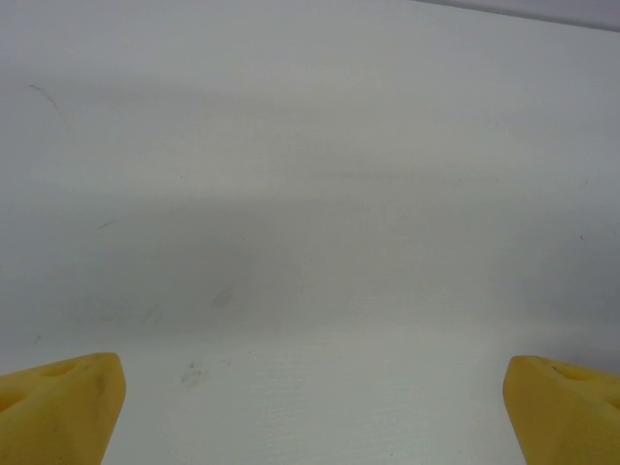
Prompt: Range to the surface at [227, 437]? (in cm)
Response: roughly 23.3 cm

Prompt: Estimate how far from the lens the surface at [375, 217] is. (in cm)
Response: roughly 32.6 cm

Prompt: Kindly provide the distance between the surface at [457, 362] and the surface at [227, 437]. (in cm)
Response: roughly 17.3 cm

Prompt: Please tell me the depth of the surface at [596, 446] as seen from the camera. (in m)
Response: roughly 0.064 m

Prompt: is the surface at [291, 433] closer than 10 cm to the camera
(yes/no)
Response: no

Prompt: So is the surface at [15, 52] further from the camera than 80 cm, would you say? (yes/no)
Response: no

